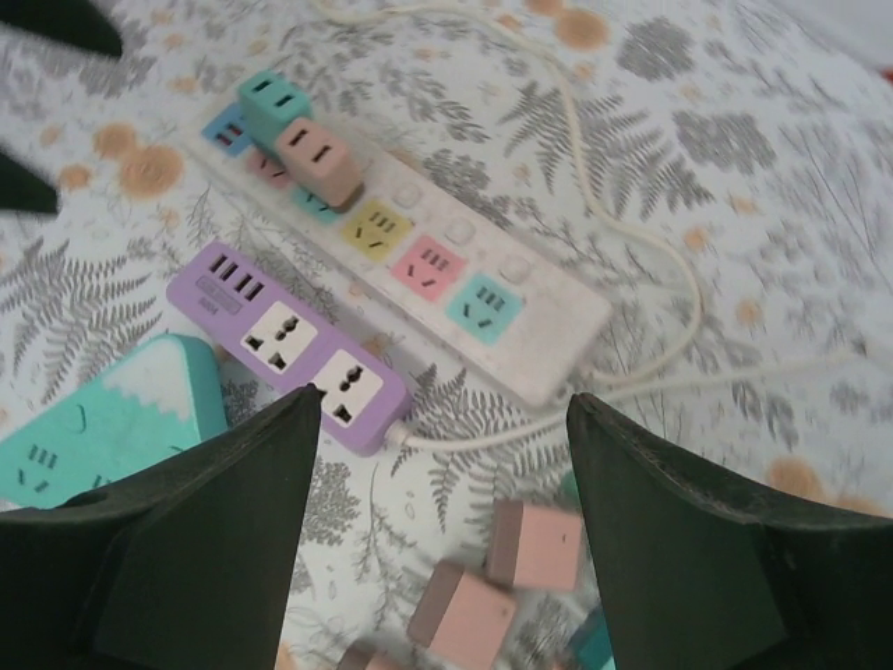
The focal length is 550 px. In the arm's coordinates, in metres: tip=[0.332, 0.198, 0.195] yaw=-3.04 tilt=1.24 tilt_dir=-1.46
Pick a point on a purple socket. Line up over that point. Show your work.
Purple socket: pixel (221, 289)
Where the gripper would land: (455, 478)
Gap right in the picture ≈ -0.140 m
Gap up in the picture ≈ 0.106 m
Picture right, in the arm's axes = (cos(yaw), sin(yaw)) = (cos(-3.04), sin(-3.04)) = (-0.995, -0.101)
Picture up, in the arm's axes = (-sin(yaw), cos(yaw)) = (0.101, -0.995)
Move = gap right × picture right + gap up × picture up = -0.140 × (-0.995, -0.101) + 0.106 × (0.101, -0.995) = (0.150, -0.091) m
Target = tip + move = (0.332, 0.198) + (0.150, -0.091) = (0.482, 0.107) m
Length of the move = √(0.150² + (-0.091)²) = 0.175 m
Lined up before the move (within 0.02 m)? 0.175 ≥ 0.02, so no
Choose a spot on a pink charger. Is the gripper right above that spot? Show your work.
Pink charger: pixel (535, 540)
Where the gripper would land: (455, 478)
Gap right in the picture ≈ 0.041 m
Gap up in the picture ≈ -0.034 m
Picture right, in the arm's axes = (cos(yaw), sin(yaw)) = (cos(-3.04), sin(-3.04)) = (-0.995, -0.101)
Picture up, in the arm's axes = (-sin(yaw), cos(yaw)) = (0.101, -0.995)
Move = gap right × picture right + gap up × picture up = 0.041 × (-0.995, -0.101) + (-0.034) × (0.101, -0.995) = (-0.044, 0.030) m
Target = tip + move = (0.332, 0.198) + (-0.044, 0.030) = (0.288, 0.228) m
Length of the move = √((-0.044)² + 0.030²) = 0.053 m
Lined up (within 0.02 m)? 0.053 ≥ 0.02, so no
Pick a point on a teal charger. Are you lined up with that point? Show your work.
Teal charger: pixel (154, 405)
Where the gripper would land: (455, 478)
Gap right in the picture ≈ -0.162 m
Gap up in the picture ≈ 0.033 m
Picture right, in the arm's axes = (cos(yaw), sin(yaw)) = (cos(-3.04), sin(-3.04)) = (-0.995, -0.101)
Picture up, in the arm's axes = (-sin(yaw), cos(yaw)) = (0.101, -0.995)
Move = gap right × picture right + gap up × picture up = -0.162 × (-0.995, -0.101) + 0.033 × (0.101, -0.995) = (0.165, -0.016) m
Target = tip + move = (0.332, 0.198) + (0.165, -0.016) = (0.497, 0.182) m
Length of the move = √(0.165² + (-0.016)²) = 0.166 m
Lined up (within 0.02 m)? 0.166 ≥ 0.02, so no
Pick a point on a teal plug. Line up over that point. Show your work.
Teal plug: pixel (271, 101)
Where the gripper would land: (455, 478)
Gap right in the picture ≈ -0.104 m
Gap up in the picture ≈ 0.201 m
Picture right, in the arm's axes = (cos(yaw), sin(yaw)) = (cos(-3.04), sin(-3.04)) = (-0.995, -0.101)
Picture up, in the arm's axes = (-sin(yaw), cos(yaw)) = (0.101, -0.995)
Move = gap right × picture right + gap up × picture up = -0.104 × (-0.995, -0.101) + 0.201 × (0.101, -0.995) = (0.124, -0.189) m
Target = tip + move = (0.332, 0.198) + (0.124, -0.189) = (0.456, 0.009) m
Length of the move = √(0.124² + (-0.189)²) = 0.226 m
Lined up before the move (within 0.02 m)? 0.226 ≥ 0.02, so no
